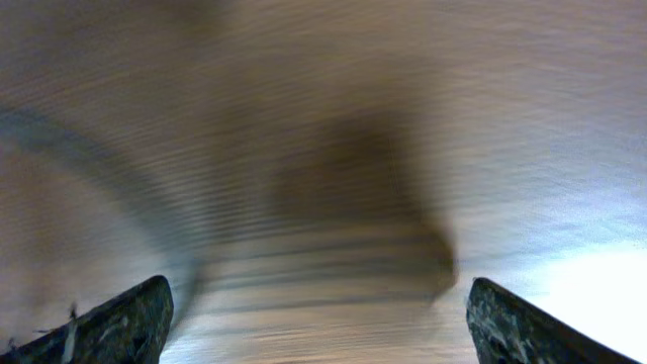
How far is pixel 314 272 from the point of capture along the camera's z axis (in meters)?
0.117

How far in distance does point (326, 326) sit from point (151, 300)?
2.44 inches

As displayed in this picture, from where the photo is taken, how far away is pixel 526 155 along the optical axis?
95mm

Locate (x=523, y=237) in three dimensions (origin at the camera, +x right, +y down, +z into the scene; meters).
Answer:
(0.062, 0.017, 0.099)

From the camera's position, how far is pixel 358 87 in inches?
4.03

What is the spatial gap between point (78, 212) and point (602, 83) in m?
0.188

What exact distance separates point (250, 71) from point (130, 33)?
0.048m

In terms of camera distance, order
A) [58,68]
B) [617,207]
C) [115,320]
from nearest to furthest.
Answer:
[115,320] → [617,207] → [58,68]

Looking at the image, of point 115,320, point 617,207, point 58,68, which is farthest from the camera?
point 58,68

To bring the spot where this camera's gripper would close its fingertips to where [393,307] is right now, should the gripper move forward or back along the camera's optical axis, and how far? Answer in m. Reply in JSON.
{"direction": "forward", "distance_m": 0.018}

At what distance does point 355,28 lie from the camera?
10.0 cm

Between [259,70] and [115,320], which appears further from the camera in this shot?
[259,70]

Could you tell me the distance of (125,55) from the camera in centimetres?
11.8

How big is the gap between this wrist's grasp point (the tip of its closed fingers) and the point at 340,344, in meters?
0.036

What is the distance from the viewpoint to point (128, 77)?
0.120 metres

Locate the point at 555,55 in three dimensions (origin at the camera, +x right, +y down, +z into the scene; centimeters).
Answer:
(6.5, -3.5, 8.9)

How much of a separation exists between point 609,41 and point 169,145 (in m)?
0.139

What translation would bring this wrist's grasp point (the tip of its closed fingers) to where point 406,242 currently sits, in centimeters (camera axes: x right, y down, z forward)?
(2.8, -1.5, 1.3)

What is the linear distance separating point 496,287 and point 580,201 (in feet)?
0.125

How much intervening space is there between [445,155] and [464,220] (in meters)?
0.022

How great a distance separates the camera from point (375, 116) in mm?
103

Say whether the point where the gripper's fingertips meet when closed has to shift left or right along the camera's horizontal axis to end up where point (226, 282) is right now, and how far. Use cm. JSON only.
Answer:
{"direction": "left", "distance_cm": 3.6}

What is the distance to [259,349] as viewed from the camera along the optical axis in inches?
5.02

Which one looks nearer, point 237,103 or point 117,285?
point 237,103

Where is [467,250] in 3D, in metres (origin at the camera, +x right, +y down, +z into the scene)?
(0.046, 0.022, 0.104)

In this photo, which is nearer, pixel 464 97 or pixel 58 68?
pixel 464 97

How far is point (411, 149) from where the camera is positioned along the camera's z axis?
102mm
